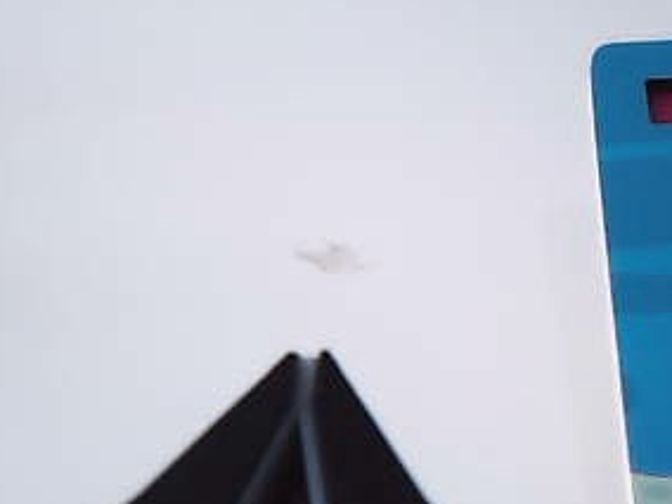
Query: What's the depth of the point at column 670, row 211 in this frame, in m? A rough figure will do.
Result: 0.24 m.
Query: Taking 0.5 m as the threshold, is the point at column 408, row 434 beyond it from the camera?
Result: Nope.
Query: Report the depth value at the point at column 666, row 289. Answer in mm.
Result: 232 mm.
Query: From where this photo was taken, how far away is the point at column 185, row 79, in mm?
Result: 421 mm.
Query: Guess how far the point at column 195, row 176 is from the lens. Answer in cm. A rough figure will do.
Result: 36 cm.
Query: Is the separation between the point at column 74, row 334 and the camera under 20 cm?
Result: Nope.
